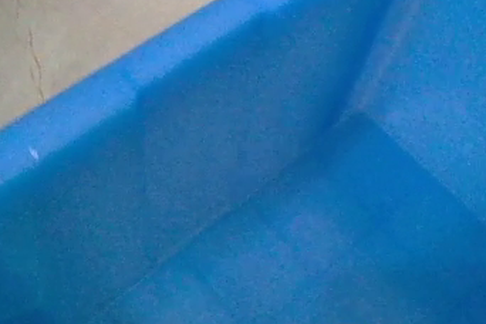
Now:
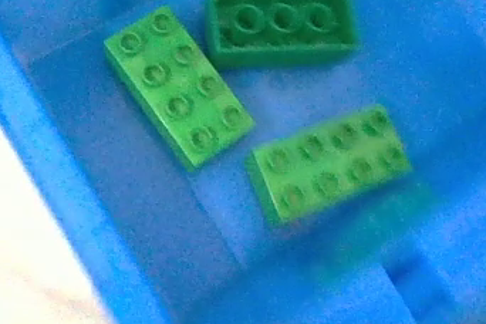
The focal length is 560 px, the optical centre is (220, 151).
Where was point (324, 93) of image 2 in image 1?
out of view
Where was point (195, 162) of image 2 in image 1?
out of view
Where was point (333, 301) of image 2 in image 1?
out of view
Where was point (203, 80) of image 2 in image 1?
out of view
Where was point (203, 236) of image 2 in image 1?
out of view
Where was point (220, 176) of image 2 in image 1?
out of view
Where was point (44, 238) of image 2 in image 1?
out of view
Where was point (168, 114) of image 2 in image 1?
out of view
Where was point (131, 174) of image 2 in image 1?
out of view
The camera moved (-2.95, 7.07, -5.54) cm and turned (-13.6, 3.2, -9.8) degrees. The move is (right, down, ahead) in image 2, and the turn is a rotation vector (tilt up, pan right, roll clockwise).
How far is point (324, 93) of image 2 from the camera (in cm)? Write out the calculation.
Same point in image 1: out of view, so can't triangulate
Estimated depth ≈ 26.0 cm
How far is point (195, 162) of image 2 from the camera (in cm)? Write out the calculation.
Same point in image 1: out of view, so can't triangulate
Estimated depth ≈ 22.2 cm
